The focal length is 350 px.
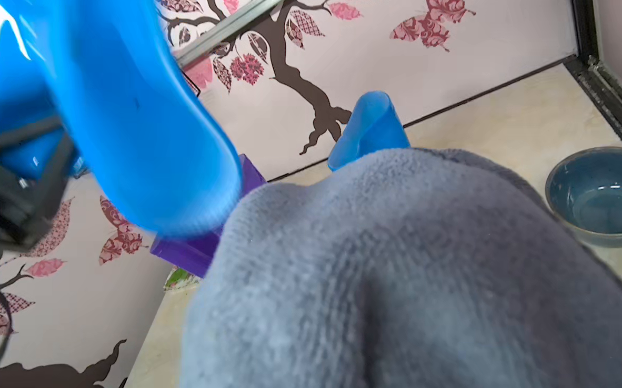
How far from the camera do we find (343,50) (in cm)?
83.2

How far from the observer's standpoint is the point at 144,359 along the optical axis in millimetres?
940

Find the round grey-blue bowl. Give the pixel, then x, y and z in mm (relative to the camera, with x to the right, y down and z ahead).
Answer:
[610,196], at (449, 3, 490)

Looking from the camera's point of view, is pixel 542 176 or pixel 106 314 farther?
pixel 106 314

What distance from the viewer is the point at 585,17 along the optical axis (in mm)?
661

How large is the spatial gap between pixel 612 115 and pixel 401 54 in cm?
44.4

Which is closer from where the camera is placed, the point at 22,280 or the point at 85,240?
the point at 22,280

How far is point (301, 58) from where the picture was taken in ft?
2.834

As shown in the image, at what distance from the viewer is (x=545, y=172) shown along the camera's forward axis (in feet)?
1.913

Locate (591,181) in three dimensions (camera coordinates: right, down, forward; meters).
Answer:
(0.431, -0.019, 0.502)

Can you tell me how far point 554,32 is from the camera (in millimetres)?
721

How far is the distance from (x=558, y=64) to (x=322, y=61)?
539 millimetres

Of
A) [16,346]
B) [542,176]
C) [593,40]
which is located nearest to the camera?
[542,176]

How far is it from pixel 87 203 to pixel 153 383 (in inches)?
18.66

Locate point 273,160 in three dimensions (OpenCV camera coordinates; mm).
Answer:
(-110, -101, 1093)

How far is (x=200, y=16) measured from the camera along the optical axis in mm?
829

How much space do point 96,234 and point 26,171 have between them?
828 millimetres

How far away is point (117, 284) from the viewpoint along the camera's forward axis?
1.040 m
